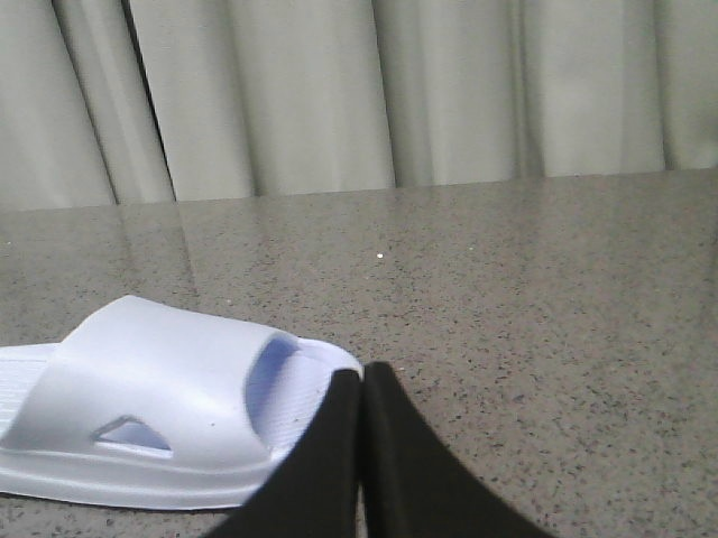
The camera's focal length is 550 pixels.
farther of point column 475, row 154 and point column 595, row 518: point column 475, row 154
distance between point column 550, row 343 and point column 544, row 157: 14.2 inches
point column 288, row 444 depth value: 8.4 inches
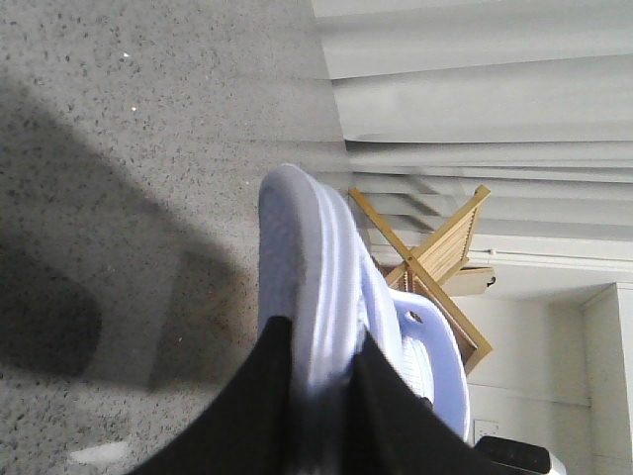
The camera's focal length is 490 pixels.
farther of point column 592, row 258 and point column 30, row 382: point column 592, row 258
distance between point column 92, row 116 and point column 405, row 170: 34.6 inches
point column 405, row 170 depth value: 41.6 inches
